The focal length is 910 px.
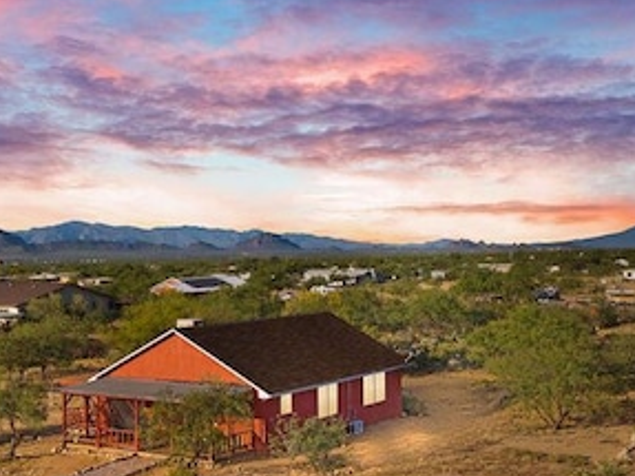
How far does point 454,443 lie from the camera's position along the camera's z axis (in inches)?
1300

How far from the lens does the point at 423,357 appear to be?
5353 centimetres

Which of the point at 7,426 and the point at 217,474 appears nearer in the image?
the point at 217,474

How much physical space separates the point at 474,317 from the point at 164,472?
4091cm

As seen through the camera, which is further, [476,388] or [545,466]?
[476,388]

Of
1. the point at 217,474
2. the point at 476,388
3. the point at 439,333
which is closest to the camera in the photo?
the point at 217,474

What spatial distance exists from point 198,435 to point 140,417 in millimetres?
4675

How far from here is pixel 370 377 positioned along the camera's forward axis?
3681cm

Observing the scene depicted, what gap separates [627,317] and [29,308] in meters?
46.7

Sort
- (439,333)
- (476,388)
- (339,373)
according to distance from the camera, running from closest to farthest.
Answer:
(339,373) < (476,388) < (439,333)

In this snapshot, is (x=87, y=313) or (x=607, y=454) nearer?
(x=607, y=454)

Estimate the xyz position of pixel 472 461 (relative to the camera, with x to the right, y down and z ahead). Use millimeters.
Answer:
(5044, 7350, 30011)

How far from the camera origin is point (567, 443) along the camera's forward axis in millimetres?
32978

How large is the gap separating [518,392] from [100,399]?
53.3 ft

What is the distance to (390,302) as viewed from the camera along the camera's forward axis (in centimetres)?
7155

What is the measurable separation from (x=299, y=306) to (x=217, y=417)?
101ft

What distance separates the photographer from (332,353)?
1446 inches

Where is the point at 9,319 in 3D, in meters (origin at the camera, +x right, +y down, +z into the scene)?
(-24.15, 6.42, 69.42)

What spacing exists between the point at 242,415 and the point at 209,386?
76.0 inches

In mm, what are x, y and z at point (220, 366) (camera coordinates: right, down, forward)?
(-3516, 4633, 32377)

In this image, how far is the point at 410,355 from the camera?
52.6 m

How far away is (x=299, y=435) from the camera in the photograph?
92.4 ft

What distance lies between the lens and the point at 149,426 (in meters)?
30.3
